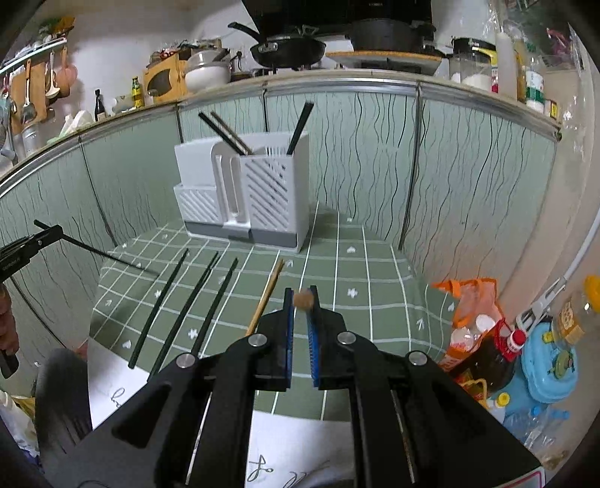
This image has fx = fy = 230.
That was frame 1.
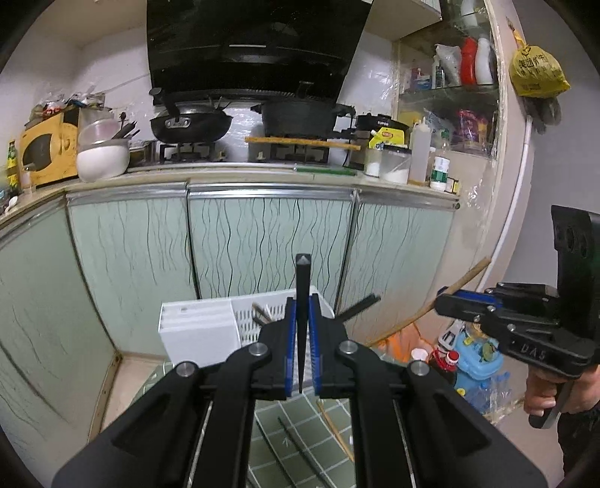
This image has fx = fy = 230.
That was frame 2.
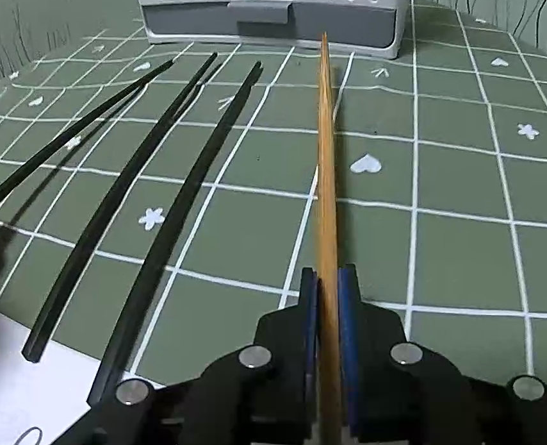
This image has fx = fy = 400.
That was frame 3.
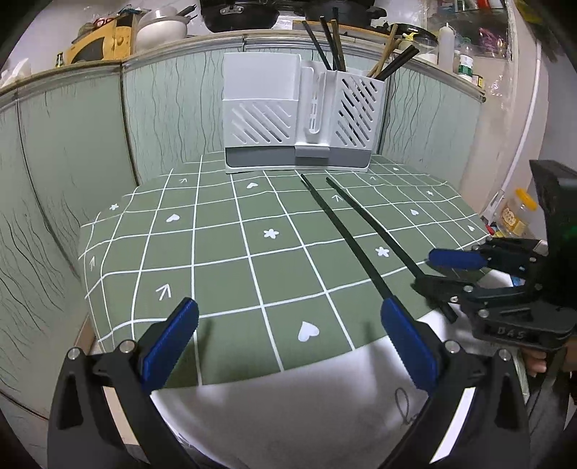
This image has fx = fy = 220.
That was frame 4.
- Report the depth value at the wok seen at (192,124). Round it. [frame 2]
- roughly 60 centimeters
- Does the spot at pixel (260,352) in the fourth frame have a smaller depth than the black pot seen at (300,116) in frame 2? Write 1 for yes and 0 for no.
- 1
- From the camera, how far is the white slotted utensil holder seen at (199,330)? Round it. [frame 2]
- roughly 26 centimeters
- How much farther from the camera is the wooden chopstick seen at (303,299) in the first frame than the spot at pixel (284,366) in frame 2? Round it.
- 4 centimeters
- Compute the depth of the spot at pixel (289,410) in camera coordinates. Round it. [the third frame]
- roughly 7 centimeters
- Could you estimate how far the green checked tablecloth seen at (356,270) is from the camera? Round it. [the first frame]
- roughly 34 centimeters
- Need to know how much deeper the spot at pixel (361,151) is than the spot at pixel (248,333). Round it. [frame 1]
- roughly 33 centimeters
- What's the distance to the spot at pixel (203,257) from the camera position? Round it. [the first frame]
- roughly 38 centimeters
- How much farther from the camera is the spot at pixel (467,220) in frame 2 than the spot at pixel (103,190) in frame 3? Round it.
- 46 centimeters
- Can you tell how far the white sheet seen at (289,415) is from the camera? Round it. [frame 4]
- roughly 9 centimeters
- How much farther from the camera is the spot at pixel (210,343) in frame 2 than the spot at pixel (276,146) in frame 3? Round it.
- 6 centimeters
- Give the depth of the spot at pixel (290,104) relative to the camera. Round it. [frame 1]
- roughly 59 centimeters
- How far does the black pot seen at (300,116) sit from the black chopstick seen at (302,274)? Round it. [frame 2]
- roughly 75 centimeters
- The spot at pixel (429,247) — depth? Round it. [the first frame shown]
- roughly 61 centimeters
